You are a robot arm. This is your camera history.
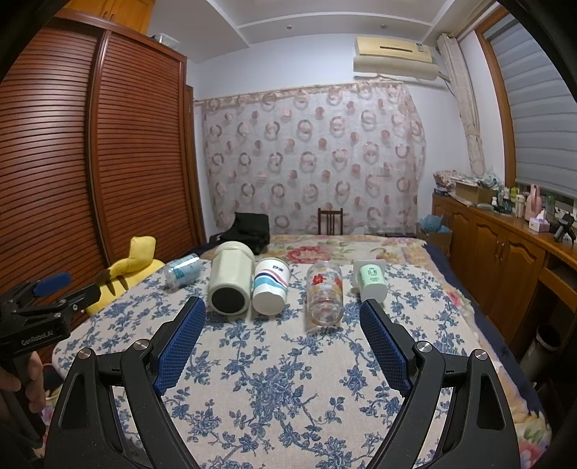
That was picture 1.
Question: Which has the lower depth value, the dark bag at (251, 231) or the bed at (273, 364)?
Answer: The bed

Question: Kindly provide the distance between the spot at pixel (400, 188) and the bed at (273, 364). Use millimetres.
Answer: Roughly 2112 millimeters

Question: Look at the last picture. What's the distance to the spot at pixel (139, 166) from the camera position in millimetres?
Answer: Roughly 922 millimeters

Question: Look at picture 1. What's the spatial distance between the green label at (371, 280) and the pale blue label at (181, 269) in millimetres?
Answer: Roughly 370 millimeters

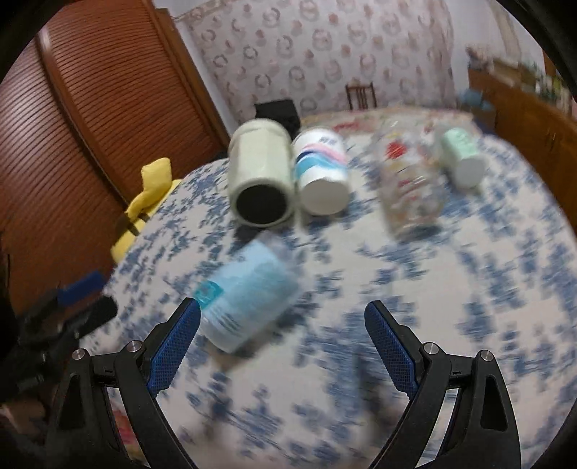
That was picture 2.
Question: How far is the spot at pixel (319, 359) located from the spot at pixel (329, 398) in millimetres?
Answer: Roughly 30 millimeters

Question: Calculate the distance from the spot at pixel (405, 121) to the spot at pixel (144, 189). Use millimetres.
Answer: Roughly 1187 millimeters

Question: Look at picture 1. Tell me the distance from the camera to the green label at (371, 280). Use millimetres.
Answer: Roughly 337 millimeters

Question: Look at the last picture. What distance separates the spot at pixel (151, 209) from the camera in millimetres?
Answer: Roughly 638 millimeters

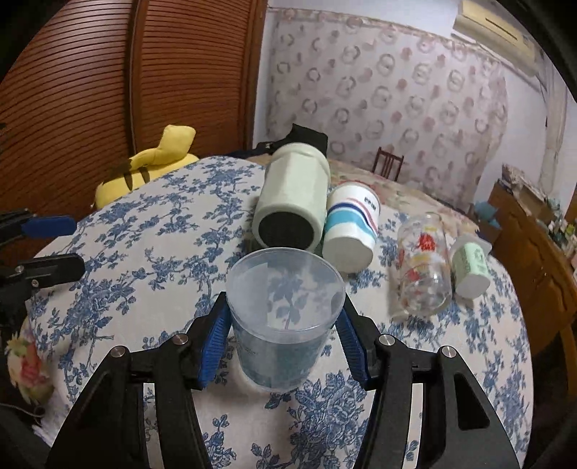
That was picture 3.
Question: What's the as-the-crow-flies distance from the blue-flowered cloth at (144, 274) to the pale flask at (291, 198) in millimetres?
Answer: Roughly 164 millimeters

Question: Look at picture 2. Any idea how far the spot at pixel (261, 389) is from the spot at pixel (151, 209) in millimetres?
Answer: Roughly 689 millimeters

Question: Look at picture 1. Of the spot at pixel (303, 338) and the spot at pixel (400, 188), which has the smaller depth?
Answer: The spot at pixel (303, 338)

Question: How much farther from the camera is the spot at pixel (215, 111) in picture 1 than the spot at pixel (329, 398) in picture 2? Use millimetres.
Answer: 1922 millimeters

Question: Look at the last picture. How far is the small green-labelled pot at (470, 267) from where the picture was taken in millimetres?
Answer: Roughly 189 millimeters

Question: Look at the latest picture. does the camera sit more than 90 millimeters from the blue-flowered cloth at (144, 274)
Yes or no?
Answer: Yes

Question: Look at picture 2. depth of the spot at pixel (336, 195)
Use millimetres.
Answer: Roughly 208 millimeters

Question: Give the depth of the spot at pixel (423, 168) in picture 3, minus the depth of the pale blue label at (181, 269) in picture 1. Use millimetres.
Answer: 1190 millimeters

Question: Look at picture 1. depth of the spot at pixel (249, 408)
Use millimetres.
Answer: Roughly 182 millimeters

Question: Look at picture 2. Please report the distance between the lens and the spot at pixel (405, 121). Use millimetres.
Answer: Roughly 888 millimeters

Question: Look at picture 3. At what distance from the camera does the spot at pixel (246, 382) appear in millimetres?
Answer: Roughly 130 millimeters

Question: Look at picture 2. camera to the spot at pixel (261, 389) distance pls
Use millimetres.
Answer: Roughly 133 millimeters

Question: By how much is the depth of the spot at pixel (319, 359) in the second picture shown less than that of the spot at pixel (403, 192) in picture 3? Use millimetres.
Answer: 1003 millimeters

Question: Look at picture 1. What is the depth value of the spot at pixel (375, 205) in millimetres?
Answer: Roughly 2024 millimeters

